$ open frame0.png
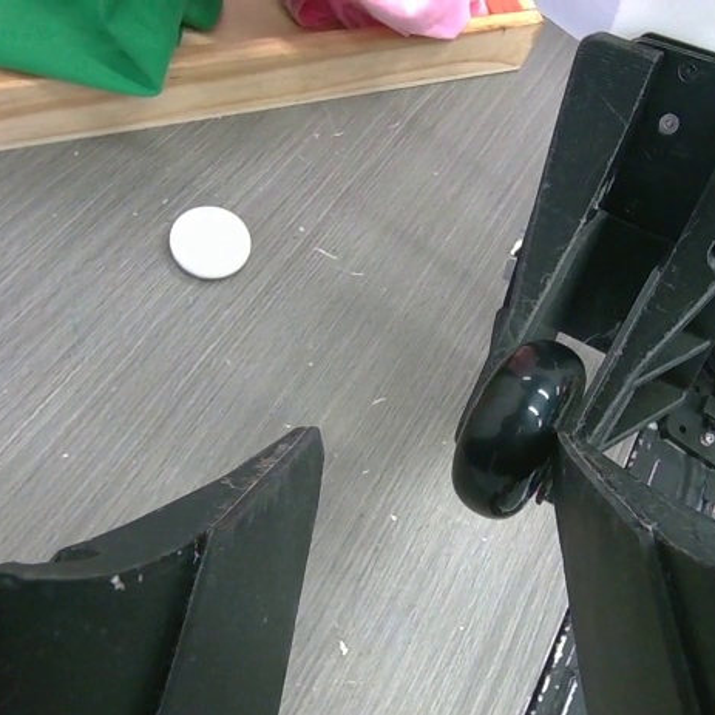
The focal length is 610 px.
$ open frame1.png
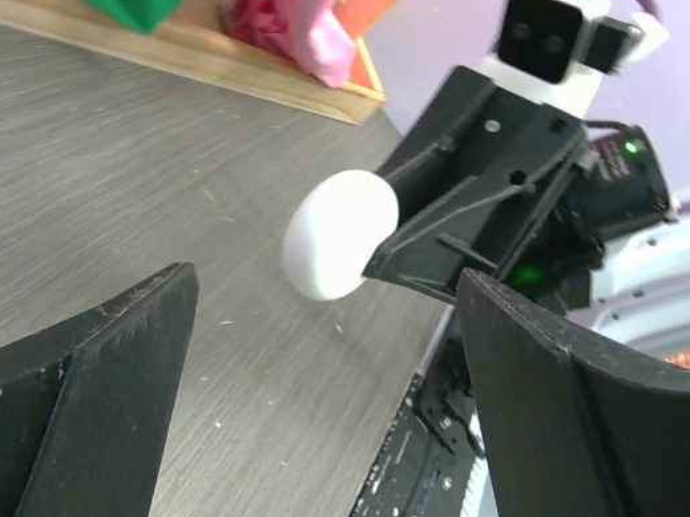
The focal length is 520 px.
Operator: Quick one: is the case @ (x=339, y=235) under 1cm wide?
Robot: No
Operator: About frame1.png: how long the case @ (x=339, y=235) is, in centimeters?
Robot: 4.8cm
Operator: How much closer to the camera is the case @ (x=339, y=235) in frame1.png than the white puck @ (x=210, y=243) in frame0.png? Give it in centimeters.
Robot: 21.5cm
